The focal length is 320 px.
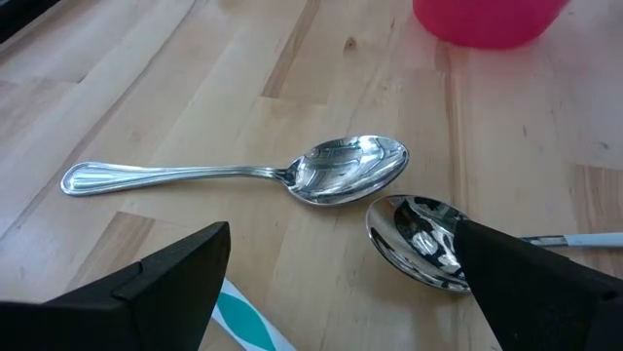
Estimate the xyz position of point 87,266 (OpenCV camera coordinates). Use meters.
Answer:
(-0.106, 0.041, 0.146)

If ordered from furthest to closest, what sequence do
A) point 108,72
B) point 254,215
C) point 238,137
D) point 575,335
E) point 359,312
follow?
point 108,72
point 238,137
point 254,215
point 359,312
point 575,335

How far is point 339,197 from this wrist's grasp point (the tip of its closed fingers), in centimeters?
4.0

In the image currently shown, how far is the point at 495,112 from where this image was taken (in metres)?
0.191

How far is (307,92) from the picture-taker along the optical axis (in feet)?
0.681

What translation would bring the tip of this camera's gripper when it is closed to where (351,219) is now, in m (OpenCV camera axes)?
(0.008, 0.001, 0.045)

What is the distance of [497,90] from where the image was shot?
0.661 ft

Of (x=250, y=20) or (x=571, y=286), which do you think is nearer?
(x=571, y=286)

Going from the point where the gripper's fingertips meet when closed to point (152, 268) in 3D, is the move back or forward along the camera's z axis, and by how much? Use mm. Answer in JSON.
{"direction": "back", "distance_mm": 38}

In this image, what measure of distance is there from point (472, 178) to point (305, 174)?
0.088 metres

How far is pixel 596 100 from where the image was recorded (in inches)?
7.59

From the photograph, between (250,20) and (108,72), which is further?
(250,20)

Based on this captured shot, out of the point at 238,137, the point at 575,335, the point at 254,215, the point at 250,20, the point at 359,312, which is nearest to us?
the point at 575,335

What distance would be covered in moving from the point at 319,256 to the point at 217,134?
0.098 m

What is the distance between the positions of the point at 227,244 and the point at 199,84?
148 millimetres

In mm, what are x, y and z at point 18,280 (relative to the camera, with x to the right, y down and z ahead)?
(-136, 47, 144)

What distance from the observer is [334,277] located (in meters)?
0.139

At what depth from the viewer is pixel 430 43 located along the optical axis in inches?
9.11

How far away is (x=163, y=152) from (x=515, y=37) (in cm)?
24.0

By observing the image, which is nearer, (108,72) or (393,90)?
(393,90)

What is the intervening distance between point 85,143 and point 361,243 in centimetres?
17.4

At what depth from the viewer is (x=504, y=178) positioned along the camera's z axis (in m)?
0.164

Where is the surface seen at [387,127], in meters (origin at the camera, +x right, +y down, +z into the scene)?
(0.044, -0.030, 0.187)

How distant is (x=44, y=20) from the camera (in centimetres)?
27.3

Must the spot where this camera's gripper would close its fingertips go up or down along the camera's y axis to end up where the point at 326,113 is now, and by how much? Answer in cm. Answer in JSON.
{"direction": "up", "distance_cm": 5.9}

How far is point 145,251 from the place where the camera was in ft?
0.490

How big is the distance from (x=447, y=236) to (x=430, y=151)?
2.40 inches
